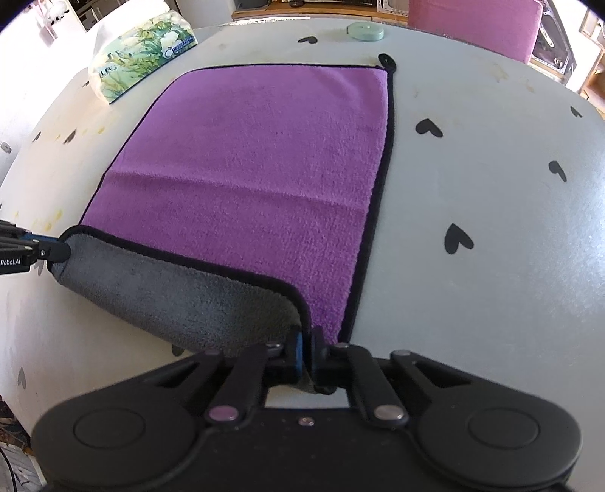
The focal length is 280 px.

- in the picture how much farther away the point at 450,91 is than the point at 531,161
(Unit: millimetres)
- by 37 mm
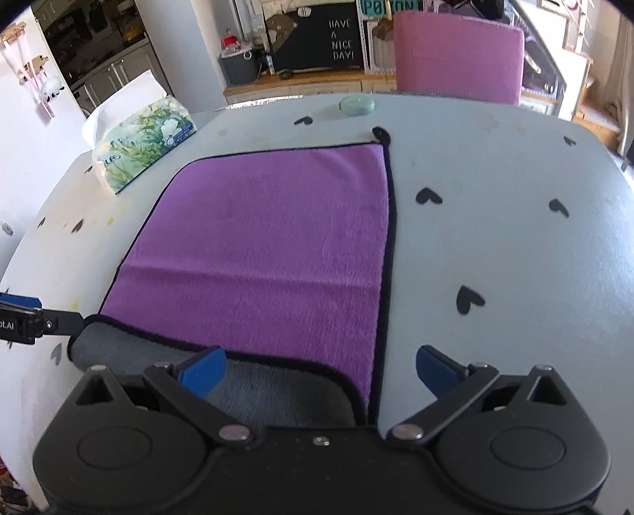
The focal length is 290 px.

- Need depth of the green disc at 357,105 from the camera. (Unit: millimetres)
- The green disc at 357,105 sits about 367 mm away.
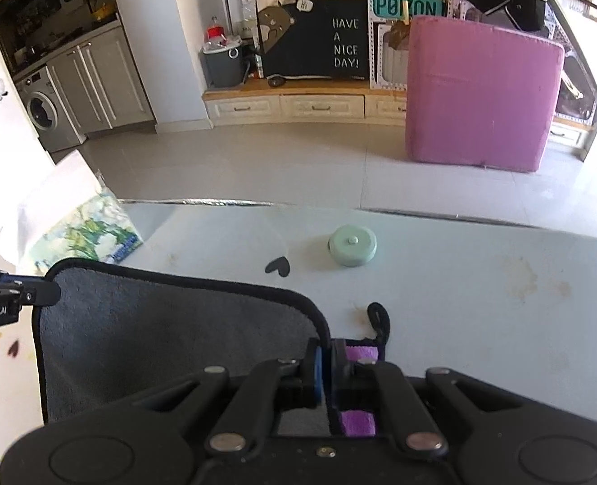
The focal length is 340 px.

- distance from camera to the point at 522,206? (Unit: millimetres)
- 1327 mm, roughly.
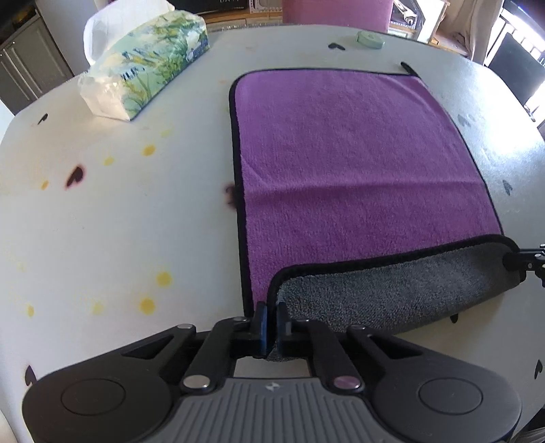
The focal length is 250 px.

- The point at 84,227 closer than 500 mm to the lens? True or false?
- True
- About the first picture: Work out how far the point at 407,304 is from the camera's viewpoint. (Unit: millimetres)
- It's 177 mm away.
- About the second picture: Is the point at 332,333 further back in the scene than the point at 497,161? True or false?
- False
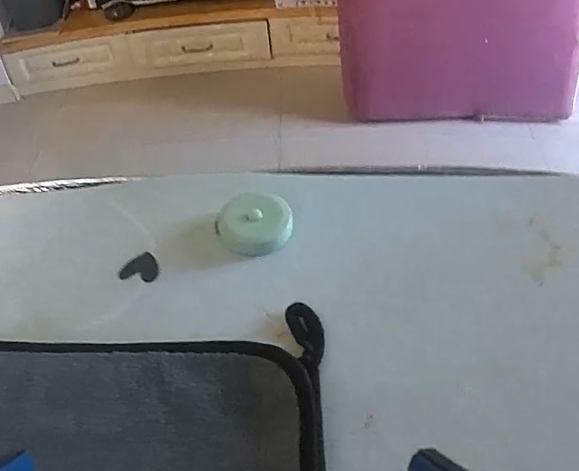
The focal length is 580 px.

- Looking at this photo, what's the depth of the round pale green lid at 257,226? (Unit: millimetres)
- About 378 mm from the camera.
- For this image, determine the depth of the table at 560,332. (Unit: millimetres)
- The depth is 323 mm.
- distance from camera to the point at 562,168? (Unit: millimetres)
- Depth: 1573 mm.
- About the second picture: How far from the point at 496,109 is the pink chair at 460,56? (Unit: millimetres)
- Somewhere around 1269 mm.
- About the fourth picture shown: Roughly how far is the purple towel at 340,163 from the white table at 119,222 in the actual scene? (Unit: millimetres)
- About 211 mm.
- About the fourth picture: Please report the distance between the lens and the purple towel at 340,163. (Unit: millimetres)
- It's 218 mm away.
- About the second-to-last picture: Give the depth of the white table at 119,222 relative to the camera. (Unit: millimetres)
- 203 mm, roughly.
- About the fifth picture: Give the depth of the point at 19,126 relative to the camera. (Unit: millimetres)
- It's roughly 1864 mm from the lens.
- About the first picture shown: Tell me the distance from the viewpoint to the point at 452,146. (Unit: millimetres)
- About 217 mm from the camera.
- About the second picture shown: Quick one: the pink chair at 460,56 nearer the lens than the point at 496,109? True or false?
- False
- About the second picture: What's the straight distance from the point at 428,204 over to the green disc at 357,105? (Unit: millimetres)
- Around 207 mm, point to point.
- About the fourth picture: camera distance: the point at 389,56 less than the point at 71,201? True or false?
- False
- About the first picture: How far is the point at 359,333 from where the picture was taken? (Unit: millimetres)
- Roughly 175 mm.
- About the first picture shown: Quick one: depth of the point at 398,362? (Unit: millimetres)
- 84 mm, roughly.
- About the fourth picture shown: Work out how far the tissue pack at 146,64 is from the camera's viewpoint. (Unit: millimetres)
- Approximately 201 mm.
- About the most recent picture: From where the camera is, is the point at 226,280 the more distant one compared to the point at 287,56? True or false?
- False
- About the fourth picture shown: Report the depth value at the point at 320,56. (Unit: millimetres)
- Approximately 281 mm.
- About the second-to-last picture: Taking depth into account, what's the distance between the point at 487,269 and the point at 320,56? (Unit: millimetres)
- It comes to 340 mm.
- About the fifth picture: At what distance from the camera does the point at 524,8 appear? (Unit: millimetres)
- Around 1483 mm.
